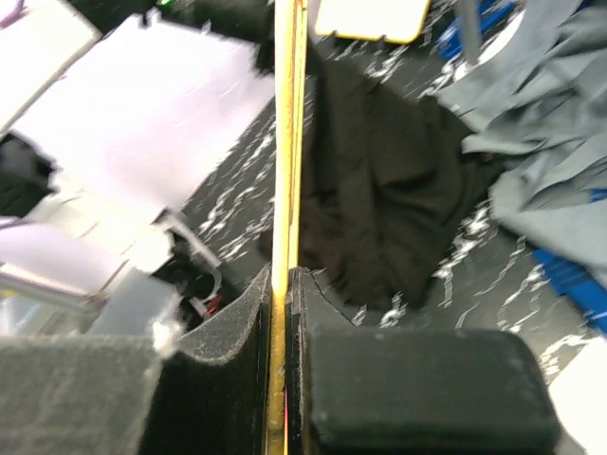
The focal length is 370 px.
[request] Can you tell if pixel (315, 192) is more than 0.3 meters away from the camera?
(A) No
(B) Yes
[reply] B
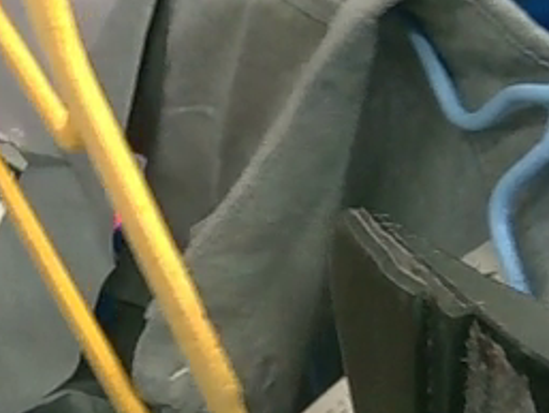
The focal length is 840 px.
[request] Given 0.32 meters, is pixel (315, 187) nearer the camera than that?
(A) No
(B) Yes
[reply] B
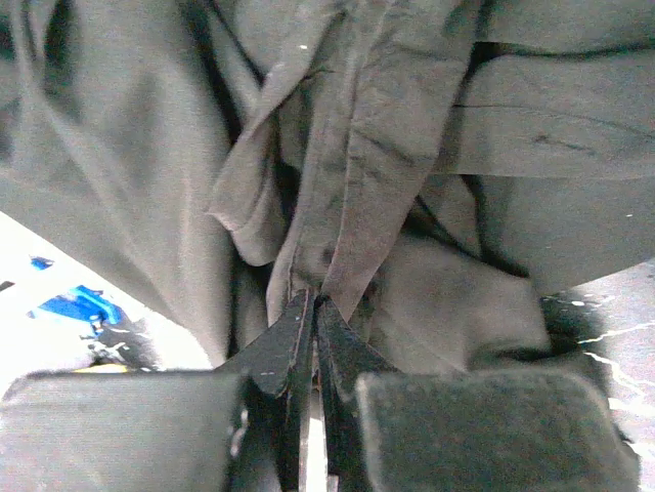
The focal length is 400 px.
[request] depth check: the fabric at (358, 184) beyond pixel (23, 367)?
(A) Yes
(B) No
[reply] B
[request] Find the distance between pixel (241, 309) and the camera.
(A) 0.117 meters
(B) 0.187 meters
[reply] B
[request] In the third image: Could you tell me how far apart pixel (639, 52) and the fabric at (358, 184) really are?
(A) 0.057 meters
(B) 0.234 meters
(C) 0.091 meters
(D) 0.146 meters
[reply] C
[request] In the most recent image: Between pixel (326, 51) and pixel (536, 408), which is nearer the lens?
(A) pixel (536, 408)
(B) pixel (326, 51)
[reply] A
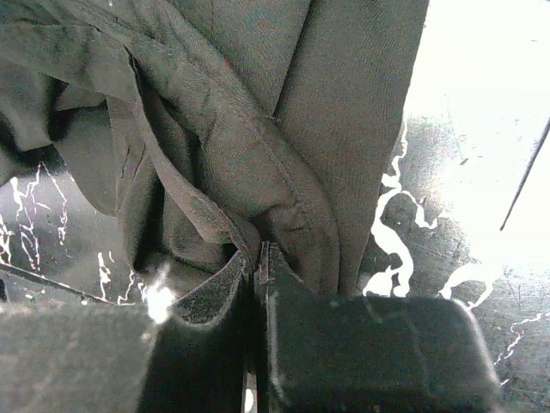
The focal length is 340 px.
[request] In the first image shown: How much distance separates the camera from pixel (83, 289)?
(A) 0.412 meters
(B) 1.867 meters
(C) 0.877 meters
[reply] C
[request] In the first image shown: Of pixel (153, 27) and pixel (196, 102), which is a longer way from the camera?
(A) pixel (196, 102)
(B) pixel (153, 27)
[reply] A
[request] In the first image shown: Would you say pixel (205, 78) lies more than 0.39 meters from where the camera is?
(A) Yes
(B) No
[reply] A
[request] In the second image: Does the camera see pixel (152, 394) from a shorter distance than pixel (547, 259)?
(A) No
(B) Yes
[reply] A
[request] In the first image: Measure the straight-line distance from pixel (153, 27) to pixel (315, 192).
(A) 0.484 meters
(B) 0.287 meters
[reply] A
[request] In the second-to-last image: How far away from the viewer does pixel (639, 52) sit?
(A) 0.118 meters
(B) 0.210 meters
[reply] A
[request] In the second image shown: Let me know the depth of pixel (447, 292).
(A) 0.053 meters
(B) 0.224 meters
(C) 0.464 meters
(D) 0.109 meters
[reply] D
